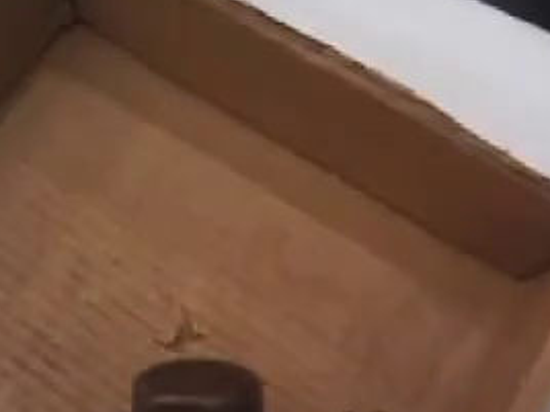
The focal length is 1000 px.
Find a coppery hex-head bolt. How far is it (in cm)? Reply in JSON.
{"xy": [189, 400], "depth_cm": 10.9}
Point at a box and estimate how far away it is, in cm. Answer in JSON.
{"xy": [95, 173], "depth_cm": 25.9}
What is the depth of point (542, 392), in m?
0.196
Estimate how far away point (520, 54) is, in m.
0.267
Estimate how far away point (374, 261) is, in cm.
24.6
